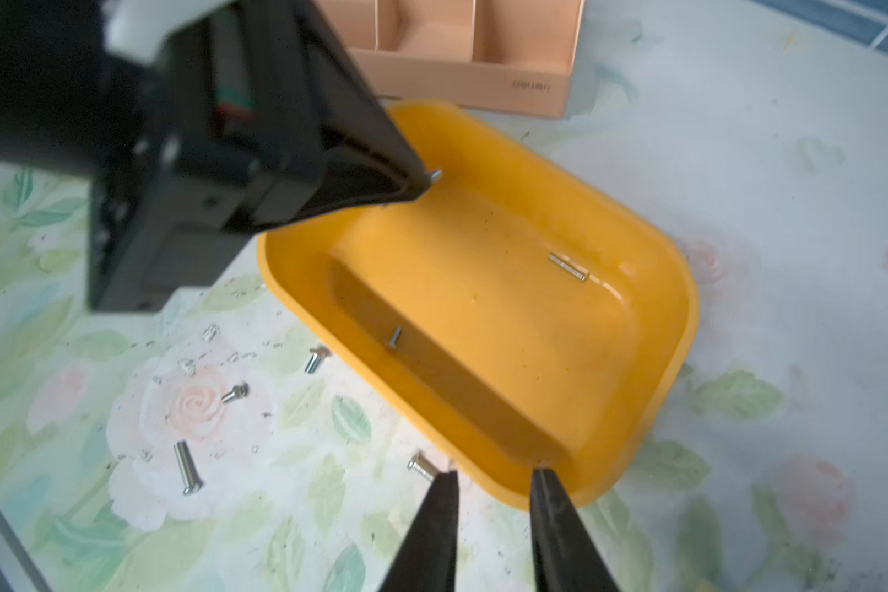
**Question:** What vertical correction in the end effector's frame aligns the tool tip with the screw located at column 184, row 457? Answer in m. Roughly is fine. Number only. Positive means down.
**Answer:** 0.12

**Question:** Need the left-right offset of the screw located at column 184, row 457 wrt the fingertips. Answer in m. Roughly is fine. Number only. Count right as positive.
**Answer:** -0.20

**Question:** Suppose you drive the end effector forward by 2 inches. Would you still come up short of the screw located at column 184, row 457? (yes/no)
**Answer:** Yes.

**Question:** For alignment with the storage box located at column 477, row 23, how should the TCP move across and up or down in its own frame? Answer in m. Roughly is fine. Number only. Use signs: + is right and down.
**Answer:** [-0.01, -0.12]

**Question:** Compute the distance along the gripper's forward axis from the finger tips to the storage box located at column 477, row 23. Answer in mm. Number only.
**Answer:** 312

